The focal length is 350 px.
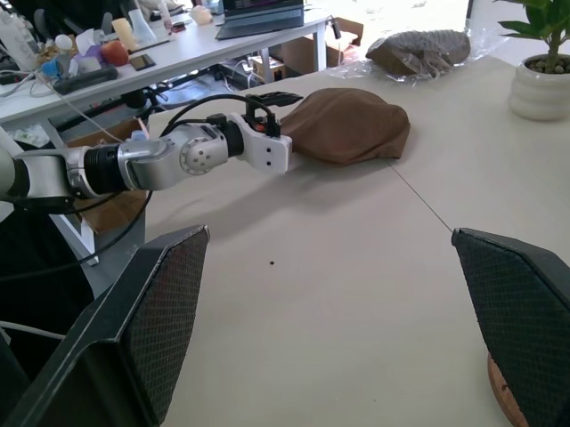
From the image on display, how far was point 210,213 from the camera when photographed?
1.704 ft

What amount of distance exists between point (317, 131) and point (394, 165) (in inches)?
5.30

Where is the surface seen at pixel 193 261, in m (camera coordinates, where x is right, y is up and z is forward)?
(-0.022, -0.012, 0.088)

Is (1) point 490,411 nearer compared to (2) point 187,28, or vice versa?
(1) point 490,411

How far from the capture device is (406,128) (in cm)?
56.6

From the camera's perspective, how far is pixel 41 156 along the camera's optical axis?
0.39 meters

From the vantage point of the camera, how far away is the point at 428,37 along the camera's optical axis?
0.75 meters

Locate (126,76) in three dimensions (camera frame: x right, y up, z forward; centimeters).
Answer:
(-53.2, 46.5, 118.8)

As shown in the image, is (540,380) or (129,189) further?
(129,189)

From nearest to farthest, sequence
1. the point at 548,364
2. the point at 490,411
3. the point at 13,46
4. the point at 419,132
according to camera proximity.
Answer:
the point at 548,364 < the point at 490,411 < the point at 419,132 < the point at 13,46

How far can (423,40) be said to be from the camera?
742 mm

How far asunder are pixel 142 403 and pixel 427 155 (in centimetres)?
56.9

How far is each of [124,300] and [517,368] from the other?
0.08 m

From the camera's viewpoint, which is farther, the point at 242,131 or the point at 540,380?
the point at 242,131

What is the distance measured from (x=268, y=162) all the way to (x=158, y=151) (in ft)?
0.45

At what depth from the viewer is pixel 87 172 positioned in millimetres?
410

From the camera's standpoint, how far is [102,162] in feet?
1.35

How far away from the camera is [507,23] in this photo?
1.887 feet

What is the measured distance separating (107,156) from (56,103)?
954 millimetres

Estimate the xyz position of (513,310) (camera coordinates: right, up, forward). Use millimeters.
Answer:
(50, -21, 75)

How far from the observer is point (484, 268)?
3.41 inches

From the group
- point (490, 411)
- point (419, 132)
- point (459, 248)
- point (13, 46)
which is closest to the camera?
point (459, 248)

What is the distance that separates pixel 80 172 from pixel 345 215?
33.5 cm
